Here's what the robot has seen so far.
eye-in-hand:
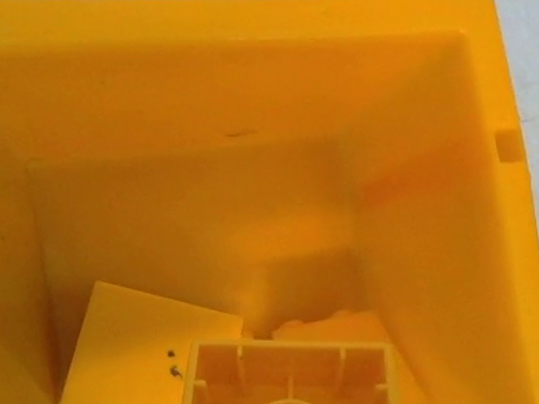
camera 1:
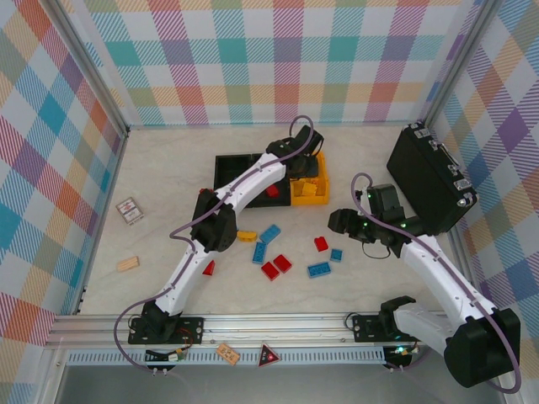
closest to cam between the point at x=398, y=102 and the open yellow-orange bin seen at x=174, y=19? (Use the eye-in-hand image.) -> The open yellow-orange bin seen at x=174, y=19.
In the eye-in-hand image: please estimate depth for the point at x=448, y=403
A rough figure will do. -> 5 inches.
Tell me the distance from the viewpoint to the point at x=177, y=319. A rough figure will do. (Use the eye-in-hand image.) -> 5 inches.
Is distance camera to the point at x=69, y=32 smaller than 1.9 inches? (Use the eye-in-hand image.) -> No.
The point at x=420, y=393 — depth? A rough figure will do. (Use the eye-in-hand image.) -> 6 inches.
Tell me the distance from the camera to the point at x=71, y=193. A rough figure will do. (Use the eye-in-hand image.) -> 6 inches.
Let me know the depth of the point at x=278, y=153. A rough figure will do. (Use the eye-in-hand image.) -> 7 inches.
